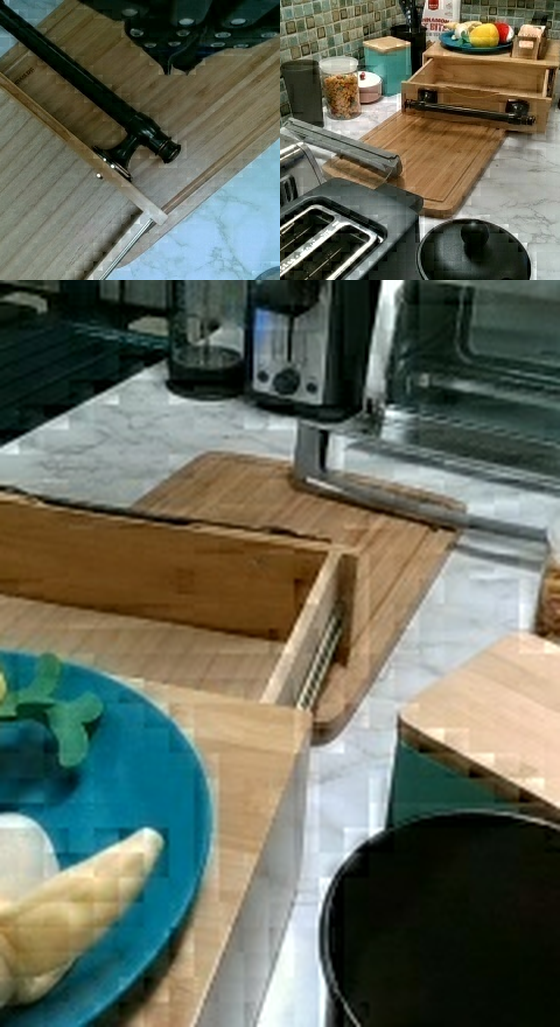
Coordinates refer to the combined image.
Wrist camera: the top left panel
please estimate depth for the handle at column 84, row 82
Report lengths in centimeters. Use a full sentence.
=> The camera sees the handle at column 84, row 82 at a depth of 36.9 cm.
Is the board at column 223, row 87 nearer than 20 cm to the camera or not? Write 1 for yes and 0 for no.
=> 0
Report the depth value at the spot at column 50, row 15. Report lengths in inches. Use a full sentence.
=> The estimated depth of the spot at column 50, row 15 from the camera is 17.4 in.
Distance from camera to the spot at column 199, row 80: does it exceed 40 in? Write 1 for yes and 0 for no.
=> 0
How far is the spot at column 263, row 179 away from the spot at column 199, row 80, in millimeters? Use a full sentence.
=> Between the spot at column 263, row 179 and the spot at column 199, row 80, the distance is 134 mm.
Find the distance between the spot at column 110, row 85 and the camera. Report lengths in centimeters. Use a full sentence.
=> Along the camera's viewing axis, the spot at column 110, row 85 is 43.3 cm out.
